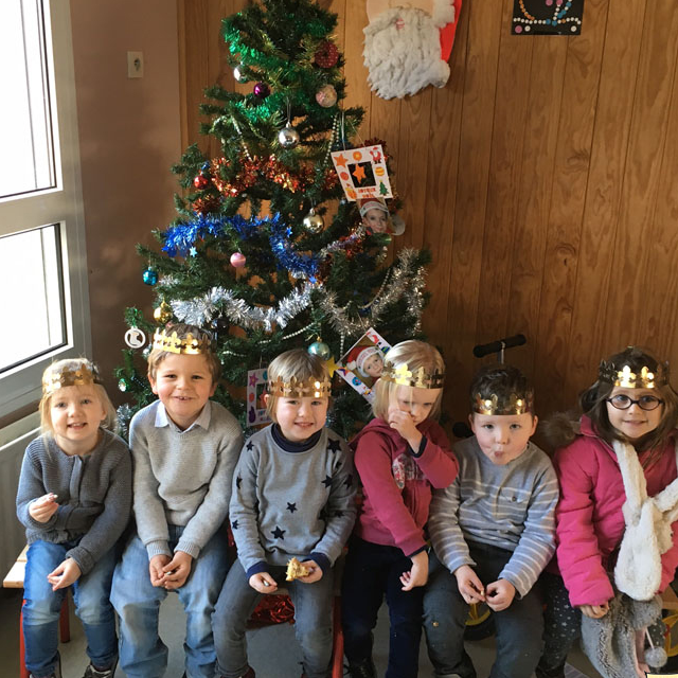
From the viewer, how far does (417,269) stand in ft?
8.07

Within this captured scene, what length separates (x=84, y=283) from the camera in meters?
2.75

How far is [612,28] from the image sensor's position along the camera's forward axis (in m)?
2.55

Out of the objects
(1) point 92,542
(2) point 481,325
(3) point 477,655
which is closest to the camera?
(1) point 92,542

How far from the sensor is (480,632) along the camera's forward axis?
91.5 inches

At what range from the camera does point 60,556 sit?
2031 millimetres

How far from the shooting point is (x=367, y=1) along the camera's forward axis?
2750 millimetres

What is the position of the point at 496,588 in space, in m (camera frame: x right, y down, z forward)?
(0.38, 0.60, 1.98)

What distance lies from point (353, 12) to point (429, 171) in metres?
0.59

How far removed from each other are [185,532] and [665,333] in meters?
1.67

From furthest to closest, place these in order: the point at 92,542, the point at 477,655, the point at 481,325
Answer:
the point at 481,325 > the point at 477,655 > the point at 92,542

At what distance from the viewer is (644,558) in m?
2.01

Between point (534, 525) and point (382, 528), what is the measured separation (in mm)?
381

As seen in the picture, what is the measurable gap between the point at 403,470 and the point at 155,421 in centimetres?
65

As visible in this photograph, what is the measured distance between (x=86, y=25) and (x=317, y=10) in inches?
33.4

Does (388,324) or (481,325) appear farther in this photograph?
(481,325)

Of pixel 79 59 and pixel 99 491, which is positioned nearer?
pixel 99 491

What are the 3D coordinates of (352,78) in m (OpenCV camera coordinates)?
(0.05, -0.89, 2.85)

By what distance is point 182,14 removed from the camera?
304 centimetres

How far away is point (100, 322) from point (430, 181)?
125 centimetres

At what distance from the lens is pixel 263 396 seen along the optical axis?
233cm

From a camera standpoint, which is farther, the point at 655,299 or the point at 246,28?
the point at 655,299

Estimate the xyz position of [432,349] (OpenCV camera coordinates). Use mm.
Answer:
(237, 26, 2089)
